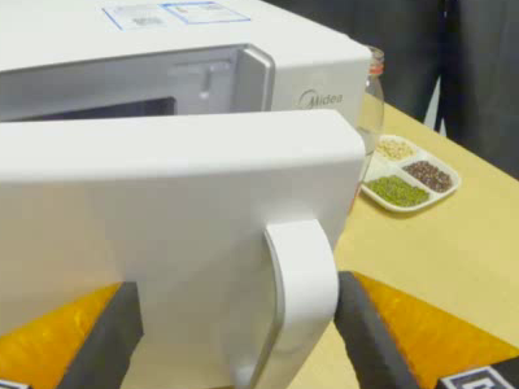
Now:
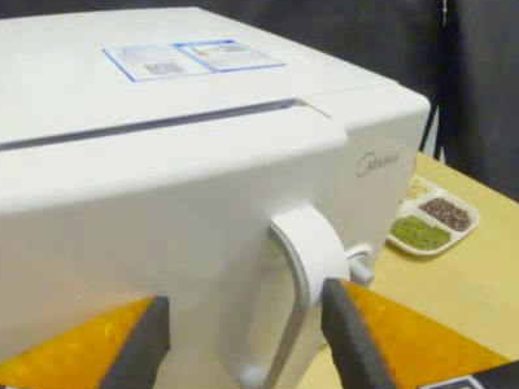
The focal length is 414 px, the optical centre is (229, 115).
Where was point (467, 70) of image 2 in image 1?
[467, 45]
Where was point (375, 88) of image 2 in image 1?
[323, 39]
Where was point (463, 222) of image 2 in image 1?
[444, 184]
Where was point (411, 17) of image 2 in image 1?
out of view
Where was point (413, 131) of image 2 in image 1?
[354, 76]
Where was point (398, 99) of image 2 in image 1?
[340, 47]
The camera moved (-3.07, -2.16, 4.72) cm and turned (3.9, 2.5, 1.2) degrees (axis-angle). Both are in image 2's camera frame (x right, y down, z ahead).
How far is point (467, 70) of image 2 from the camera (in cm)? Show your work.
Match in image 1: (467, 45)
Lens distortion: too large to triangulate
Depth by eye ≈ 85.9 cm
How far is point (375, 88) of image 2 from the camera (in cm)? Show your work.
Match in image 1: (323, 39)
Lens distortion: too large to triangulate
Depth by eye ≈ 21.1 cm
